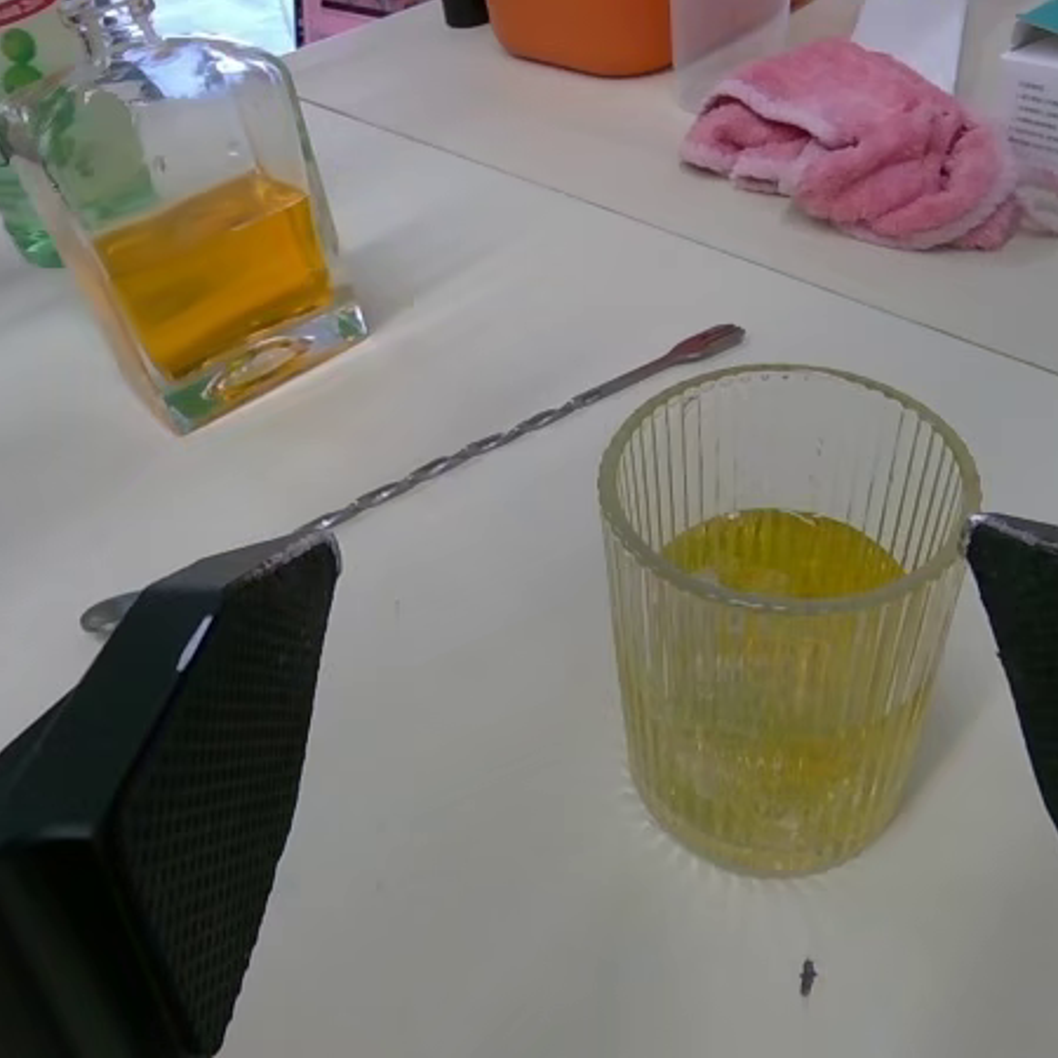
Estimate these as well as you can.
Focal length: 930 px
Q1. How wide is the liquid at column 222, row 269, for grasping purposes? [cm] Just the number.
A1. 7.3

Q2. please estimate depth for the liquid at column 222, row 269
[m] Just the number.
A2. 0.330

